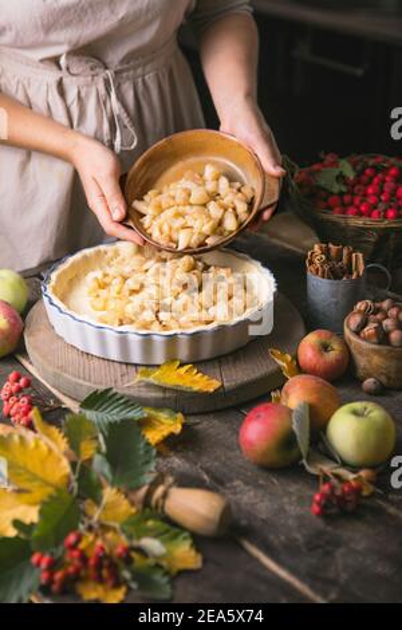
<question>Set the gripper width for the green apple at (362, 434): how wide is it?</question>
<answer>Roughly 7 centimeters</answer>
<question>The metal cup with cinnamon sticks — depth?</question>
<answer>Roughly 169 centimeters</answer>
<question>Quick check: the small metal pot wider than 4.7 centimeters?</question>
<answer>Yes</answer>
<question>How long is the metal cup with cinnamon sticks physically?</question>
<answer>Roughly 10 centimeters</answer>
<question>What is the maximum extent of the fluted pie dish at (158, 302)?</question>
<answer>Roughly 28 centimeters</answer>
